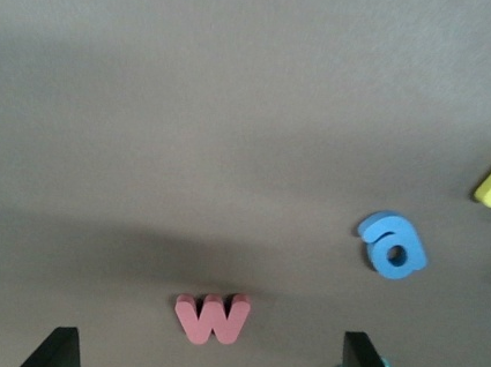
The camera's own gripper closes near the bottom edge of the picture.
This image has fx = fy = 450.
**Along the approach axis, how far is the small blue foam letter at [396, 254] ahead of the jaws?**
5.9 centimeters

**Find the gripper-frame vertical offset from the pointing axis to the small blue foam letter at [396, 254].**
up 2.2 centimeters

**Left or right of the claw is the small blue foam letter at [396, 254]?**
right

